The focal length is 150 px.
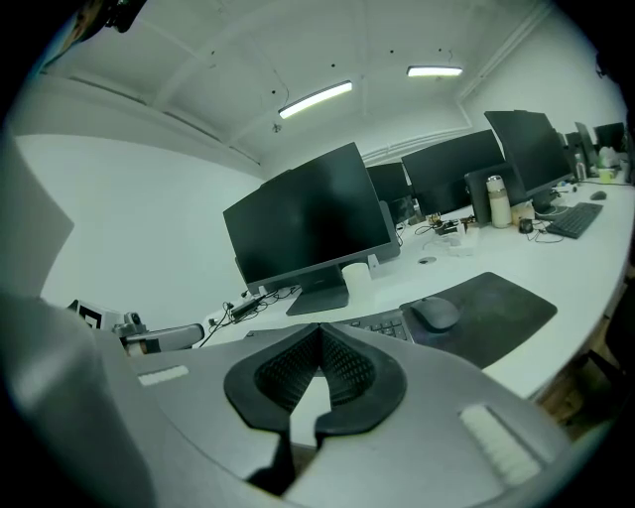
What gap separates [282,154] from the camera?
3.240 meters

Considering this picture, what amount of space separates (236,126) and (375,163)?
2979 mm

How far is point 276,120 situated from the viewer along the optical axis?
242.2 centimetres

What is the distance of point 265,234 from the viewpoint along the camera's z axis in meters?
0.489

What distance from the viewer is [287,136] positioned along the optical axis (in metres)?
2.935

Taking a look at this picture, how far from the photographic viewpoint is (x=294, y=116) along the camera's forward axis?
2442 millimetres

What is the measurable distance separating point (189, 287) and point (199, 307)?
9.58 inches

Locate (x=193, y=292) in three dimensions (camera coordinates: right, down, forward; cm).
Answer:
(-134.5, 45.7, 131.3)

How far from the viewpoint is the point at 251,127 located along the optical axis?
2308 millimetres

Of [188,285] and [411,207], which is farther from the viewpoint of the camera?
[188,285]

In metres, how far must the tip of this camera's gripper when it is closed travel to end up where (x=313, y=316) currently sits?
0.339

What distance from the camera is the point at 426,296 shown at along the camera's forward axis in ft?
0.985

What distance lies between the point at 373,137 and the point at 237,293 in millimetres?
3878

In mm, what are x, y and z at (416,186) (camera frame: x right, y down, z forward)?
(549, -360, 719)

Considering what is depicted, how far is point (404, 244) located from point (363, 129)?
3.322 metres

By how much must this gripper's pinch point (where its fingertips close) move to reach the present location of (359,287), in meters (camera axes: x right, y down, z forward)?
(0.113, 0.043, 0.267)

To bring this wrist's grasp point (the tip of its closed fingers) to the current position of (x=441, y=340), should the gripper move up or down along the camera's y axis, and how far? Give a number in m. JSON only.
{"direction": "down", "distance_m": 0.091}

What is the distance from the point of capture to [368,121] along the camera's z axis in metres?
2.630

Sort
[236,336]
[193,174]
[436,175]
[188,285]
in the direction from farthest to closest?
[193,174], [188,285], [436,175], [236,336]

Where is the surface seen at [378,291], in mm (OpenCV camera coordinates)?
(177, 122, 417)

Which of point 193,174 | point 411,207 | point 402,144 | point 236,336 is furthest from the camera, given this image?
point 402,144

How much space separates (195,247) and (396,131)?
13.707 ft

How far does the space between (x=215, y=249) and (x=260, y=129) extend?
2.656 m

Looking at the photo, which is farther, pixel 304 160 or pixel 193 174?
pixel 304 160

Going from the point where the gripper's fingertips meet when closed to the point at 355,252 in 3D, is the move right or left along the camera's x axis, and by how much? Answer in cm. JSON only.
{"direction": "right", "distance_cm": 11.2}

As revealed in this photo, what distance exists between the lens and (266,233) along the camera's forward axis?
0.487 meters

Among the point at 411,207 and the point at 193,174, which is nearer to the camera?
the point at 411,207
